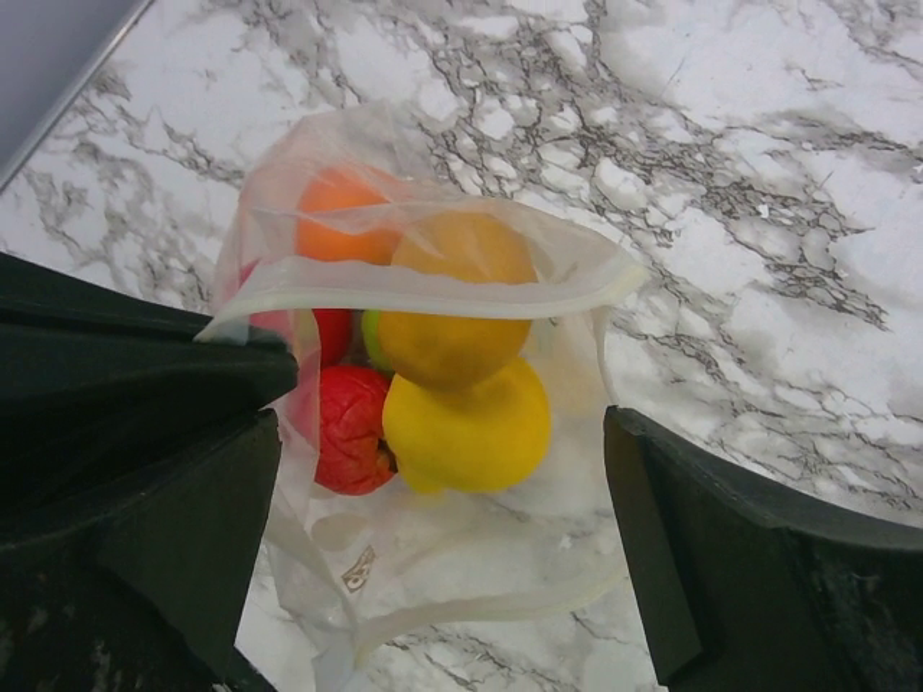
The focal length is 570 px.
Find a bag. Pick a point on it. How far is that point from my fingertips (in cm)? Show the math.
Where the fingertips would meet: pixel (443, 424), depth ≈ 14.9 cm
Bag: pixel (377, 565), depth ≈ 33.3 cm
Forward = object depth − fingertip depth = 33.3 − 14.9 = 18.4 cm
Right of the fingertips ≈ -4.7 cm
Down from the fingertips ≈ 10.8 cm
Distance = √(forward² + right² + down²) = √(18.4² + (-4.7)² + 10.8²) = 21.8 cm
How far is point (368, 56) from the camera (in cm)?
39.3
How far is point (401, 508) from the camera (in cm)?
33.6
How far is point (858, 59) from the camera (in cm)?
33.3
